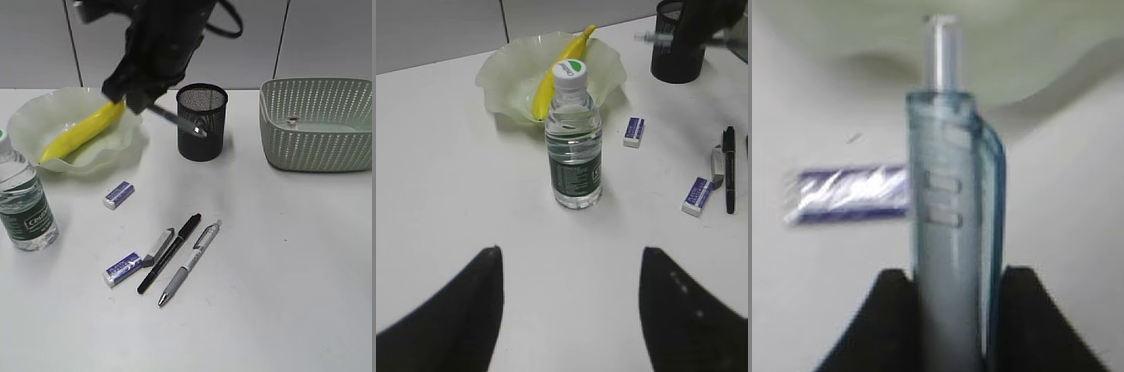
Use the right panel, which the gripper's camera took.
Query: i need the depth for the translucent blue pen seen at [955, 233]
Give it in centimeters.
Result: The depth is 10.7 centimeters.
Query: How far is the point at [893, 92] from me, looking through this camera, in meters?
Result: Depth: 0.274 meters.
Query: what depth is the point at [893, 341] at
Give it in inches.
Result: It's 3.7 inches away.
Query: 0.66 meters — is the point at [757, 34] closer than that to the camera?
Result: yes
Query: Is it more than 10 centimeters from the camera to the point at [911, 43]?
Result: yes
